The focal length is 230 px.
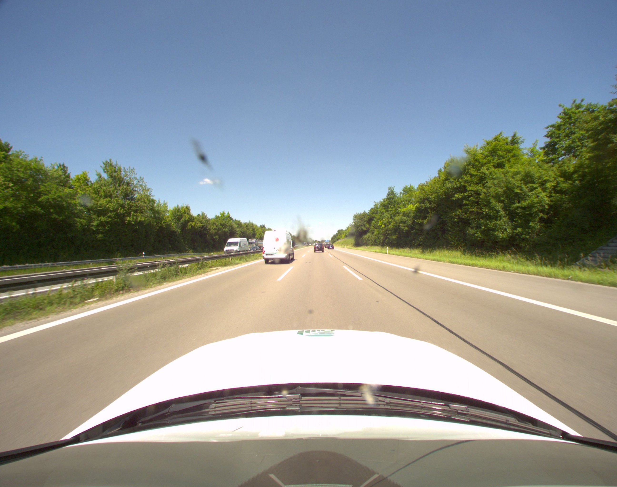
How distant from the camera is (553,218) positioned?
561 inches

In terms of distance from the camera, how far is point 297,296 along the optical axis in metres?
6.69

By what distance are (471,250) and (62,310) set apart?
24794mm

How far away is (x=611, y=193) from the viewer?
13116 mm

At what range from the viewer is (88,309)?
18.5ft

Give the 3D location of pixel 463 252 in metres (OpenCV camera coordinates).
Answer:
(13.64, 0.94, 20.96)

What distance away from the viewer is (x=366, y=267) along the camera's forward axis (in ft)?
47.6

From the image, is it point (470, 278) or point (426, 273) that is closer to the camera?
point (470, 278)

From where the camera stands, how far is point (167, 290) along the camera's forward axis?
7.90m

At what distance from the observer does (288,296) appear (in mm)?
6672

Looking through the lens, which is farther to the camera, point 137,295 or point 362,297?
point 137,295

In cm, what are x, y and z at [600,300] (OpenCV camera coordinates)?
(727, 146, 583)

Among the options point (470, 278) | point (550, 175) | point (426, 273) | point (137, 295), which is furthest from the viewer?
point (550, 175)

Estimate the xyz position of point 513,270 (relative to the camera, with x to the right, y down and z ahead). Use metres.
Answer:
(10.49, 1.46, 12.07)

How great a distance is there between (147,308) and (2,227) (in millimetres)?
32124

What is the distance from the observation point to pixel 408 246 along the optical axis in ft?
113

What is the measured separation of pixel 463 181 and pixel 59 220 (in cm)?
4474

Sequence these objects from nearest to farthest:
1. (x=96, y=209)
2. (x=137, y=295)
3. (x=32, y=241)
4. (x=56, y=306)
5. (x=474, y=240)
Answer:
1. (x=56, y=306)
2. (x=137, y=295)
3. (x=474, y=240)
4. (x=32, y=241)
5. (x=96, y=209)

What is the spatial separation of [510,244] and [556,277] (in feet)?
24.9

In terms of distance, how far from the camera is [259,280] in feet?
32.3

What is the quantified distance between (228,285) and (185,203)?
5205 cm

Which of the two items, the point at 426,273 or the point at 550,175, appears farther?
the point at 550,175

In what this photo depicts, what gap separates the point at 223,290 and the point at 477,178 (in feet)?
71.5
